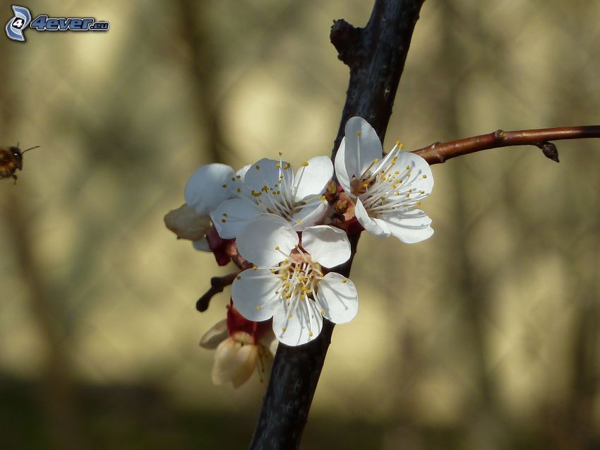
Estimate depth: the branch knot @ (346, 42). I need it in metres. Roughly 0.18 metres
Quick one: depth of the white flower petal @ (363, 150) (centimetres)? Roughly 17 centimetres
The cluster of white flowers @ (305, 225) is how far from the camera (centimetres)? Roughly 16 centimetres
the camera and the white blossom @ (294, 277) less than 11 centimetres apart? No
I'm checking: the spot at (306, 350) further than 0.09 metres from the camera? Yes
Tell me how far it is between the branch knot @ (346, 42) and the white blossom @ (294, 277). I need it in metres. Roughly 0.05 metres
